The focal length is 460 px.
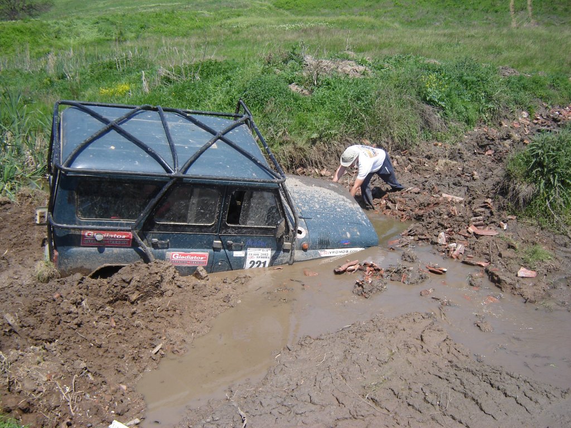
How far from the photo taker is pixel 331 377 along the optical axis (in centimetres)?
428

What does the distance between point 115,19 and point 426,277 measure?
3288 centimetres

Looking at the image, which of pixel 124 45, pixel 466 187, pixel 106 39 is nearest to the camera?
pixel 466 187

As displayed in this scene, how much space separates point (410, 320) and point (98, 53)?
1641cm

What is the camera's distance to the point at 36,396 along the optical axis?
359 centimetres

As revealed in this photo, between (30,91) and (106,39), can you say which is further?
(106,39)

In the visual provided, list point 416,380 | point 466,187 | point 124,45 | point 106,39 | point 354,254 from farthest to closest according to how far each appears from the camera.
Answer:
point 106,39
point 124,45
point 466,187
point 354,254
point 416,380

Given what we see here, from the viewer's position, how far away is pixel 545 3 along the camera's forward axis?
1451 inches

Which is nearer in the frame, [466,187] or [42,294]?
[42,294]

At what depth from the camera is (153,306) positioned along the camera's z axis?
16.3 feet

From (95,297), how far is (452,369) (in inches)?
144

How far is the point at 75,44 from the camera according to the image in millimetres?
23953

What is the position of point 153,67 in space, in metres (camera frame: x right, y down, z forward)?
(-4.06, -4.49, 14.03)

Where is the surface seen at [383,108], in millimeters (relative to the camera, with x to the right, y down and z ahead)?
(2267, -2421, 10531)

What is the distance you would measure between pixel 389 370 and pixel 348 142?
674 centimetres

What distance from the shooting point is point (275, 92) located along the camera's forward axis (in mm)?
10656

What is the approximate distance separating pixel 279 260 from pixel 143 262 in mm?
1659

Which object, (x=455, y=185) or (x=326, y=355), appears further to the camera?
(x=455, y=185)

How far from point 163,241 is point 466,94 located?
33.6 feet

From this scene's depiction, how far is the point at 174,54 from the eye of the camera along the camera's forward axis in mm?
15625

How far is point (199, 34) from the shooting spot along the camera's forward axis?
2467cm

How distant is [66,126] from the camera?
513cm

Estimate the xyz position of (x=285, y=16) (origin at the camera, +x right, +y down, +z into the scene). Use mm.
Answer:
(-23, -16443, 38031)
